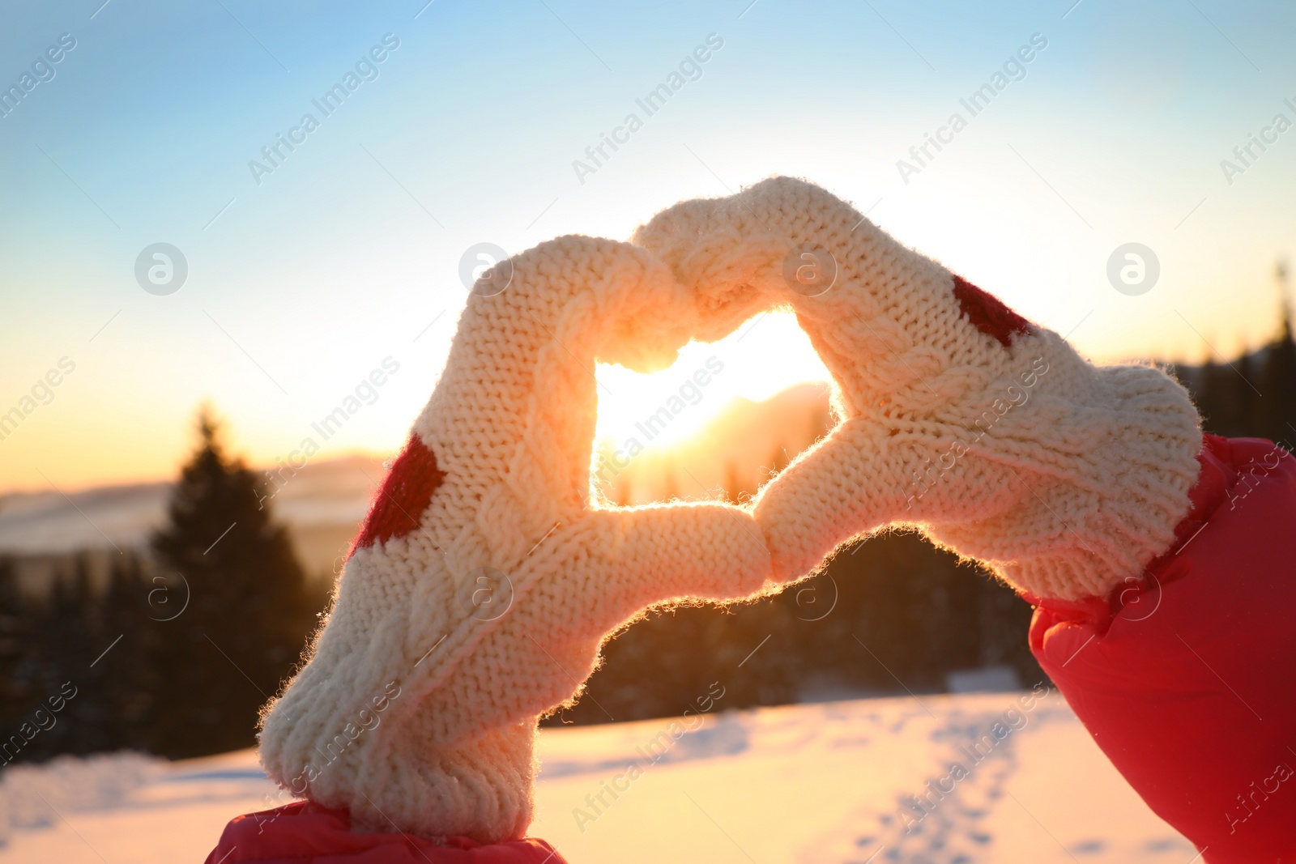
Q1. Please report the distance between the lens and the surface at (593,542). In inches, please. Leave out the unit.
A1. 12.3

Q2. Find the real distance, not the image one, between the knitted mitten seen at (499,553) and the cuff of mitten seen at (431,783). In inches, please. Leave out the unit.
A2. 3.2

Q3. Depth to the cuff of mitten seen at (431,783), please. In inches, please. Leave out the unit.
A3. 12.4

Q4. Depth reading at the knitted mitten seen at (499,553)? In inches, please. Leave out the unit.
A4. 12.2

Q5. Q: distance between the surface at (1074,429) and the surface at (909,368)? In inches, please. Leave out the unit.
A5. 2.5

Q6. What depth would a depth sensor at the camera report for the surface at (909,368)? In inches, please. Leave out the unit.
A6. 13.5

Q7. i need the depth for the surface at (1074,429)
In inches, please. Leave out the unit.
A7. 13.5

Q8. the depth at the surface at (586,615)? In inches, please. Leave out the unit.
A8. 12.3

